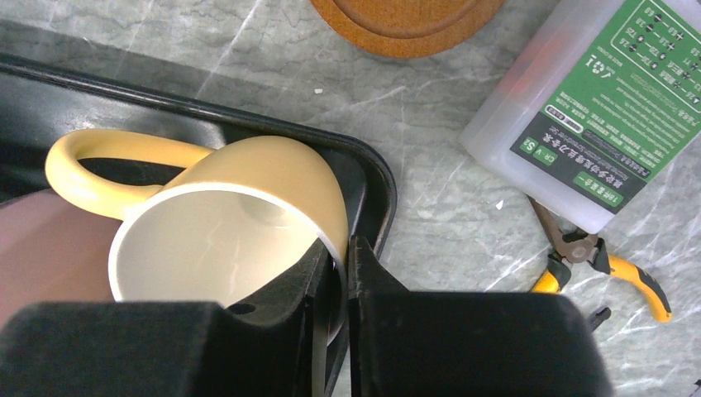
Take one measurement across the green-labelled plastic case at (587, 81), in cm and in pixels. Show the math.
Real span ≈ 9.0 cm
Opposite edges: (531, 39), (680, 150)
Span in pixels = √((680 − 531)² + (150 − 39)²) = 186 px
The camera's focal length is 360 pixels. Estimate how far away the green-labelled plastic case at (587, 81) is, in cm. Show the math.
Distance from the camera = focal length × real span / span in pixels = 360 × 9.0 / 186 = 17.4 cm
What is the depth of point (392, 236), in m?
0.239
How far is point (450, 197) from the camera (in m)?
0.228
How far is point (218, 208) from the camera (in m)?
0.172
